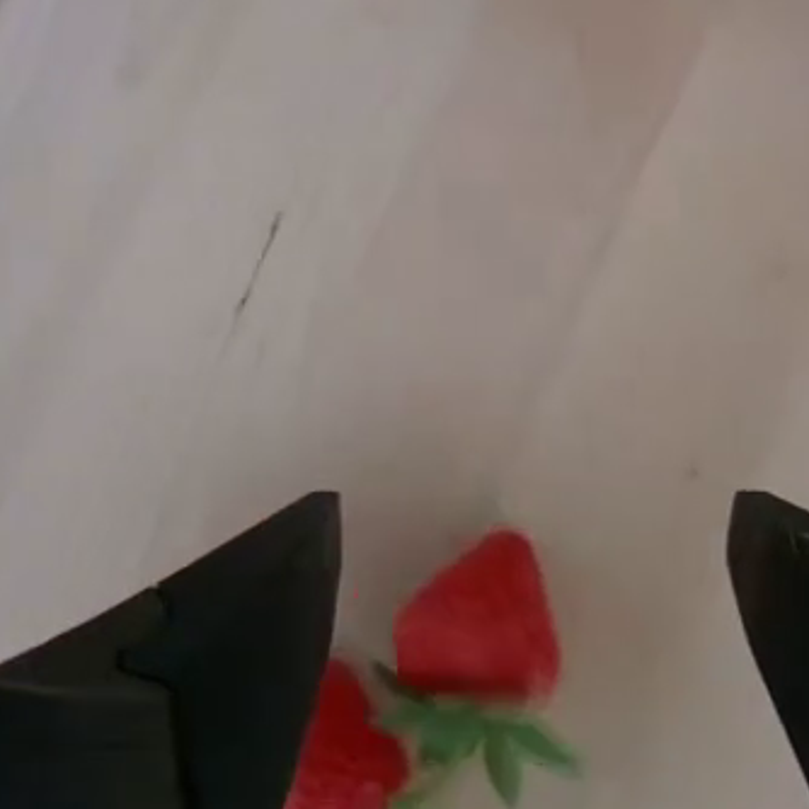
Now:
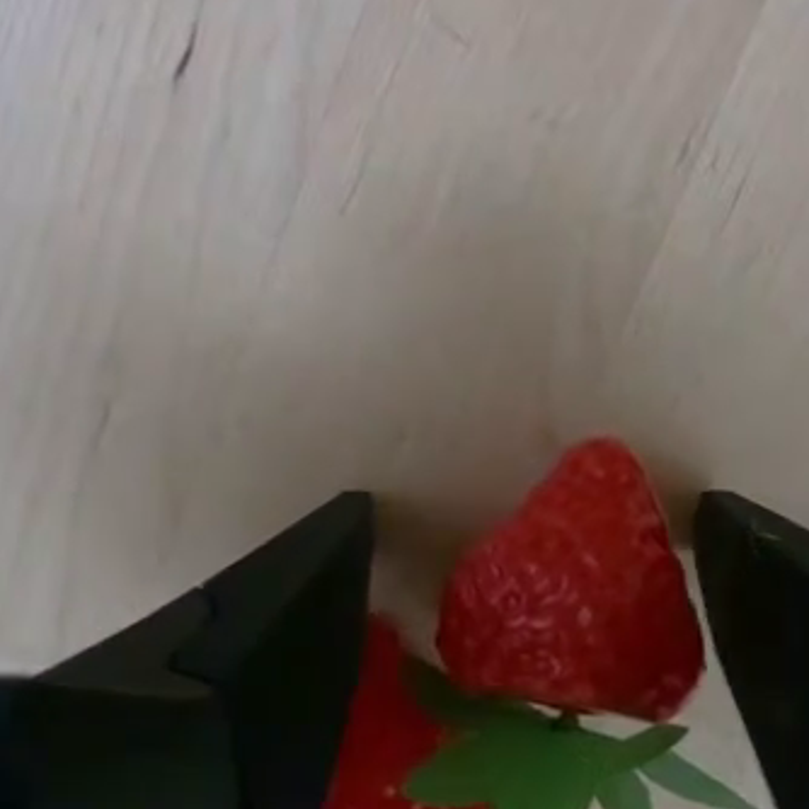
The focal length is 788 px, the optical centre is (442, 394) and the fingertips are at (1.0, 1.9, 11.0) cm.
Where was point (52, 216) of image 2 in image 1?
[148, 394]
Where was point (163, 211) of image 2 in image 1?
[222, 392]
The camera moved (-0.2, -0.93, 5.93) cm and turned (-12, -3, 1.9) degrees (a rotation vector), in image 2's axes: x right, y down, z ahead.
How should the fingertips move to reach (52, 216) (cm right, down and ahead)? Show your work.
Match in image 1: (148, 394)
Lens distortion: small
With the camera's turn undone = (148, 394) rotated by (12, 3, -1.9) degrees = (186, 237)
Disparity in x = 186 − 52 = 134 px
Pixels from centre = 186 − 442 = -256 px
Depth = (focal length × move right − pixels from centre × move ahead) / disparity = (788 × (-0.2) − (-256) × 5.93) / 134 = (-157.6 − (-1518.08)) / 134 = 1360.48 / 134 = 10.2 cm
Right of the camera = (x − centre x) × depth / focal length = (52 − 442) × 10.2 / 788 = -5.0 cm
Down from the camera = (y − centre y) × depth / focal length = (216 − 394) × 10.2 / 788 = -2.3 cm
From the fingertips = (right, down, depth) − fingertips = (-5.0, -2.3, 10.2) − (1.0, 1.9, 11.0) = (-6.0, -4.2, -0.8) cm
Between the fingers? no
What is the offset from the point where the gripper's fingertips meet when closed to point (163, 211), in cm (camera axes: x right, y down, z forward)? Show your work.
Match in image 1: (222, 392)
Lens distortion: small
With the camera's turn undone = (222, 392) rotated by (12, 3, -1.9) degrees = (259, 232)
Disparity in x = 259 − 163 = 96 px
Pixels from centre = 259 − 442 = -183 px
Depth = (focal length × move right − pixels from centre × move ahead) / disparity = (788 × (-0.2) − (-183) × 5.93) / 96 = (-157.6 − (-1085.19)) / 96 = 927.59 / 96 = 9.7 cm
Right of the camera = (x − centre x) × depth / focal length = (163 − 442) × 9.7 / 788 = -3.4 cm
Down from the camera = (y − centre y) × depth / focal length = (211 − 394) × 9.7 / 788 = -2.3 cm
From the fingertips = (right, down, depth) − fingertips = (-3.4, -2.3, 9.7) − (1.0, 1.9, 11.0) = (-4.4, -4.2, -1.3) cm
Between the fingers? no
